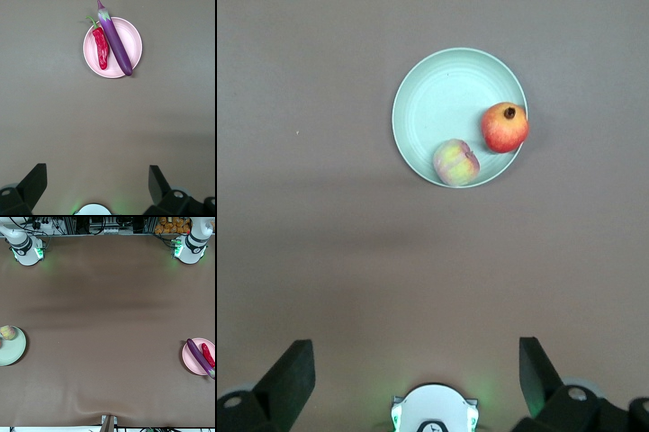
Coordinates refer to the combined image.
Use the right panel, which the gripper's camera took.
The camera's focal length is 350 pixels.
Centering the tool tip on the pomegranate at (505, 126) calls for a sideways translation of 4 in right.
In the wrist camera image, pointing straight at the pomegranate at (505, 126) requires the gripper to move up.
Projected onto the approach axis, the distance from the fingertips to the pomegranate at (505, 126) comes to 15 in.
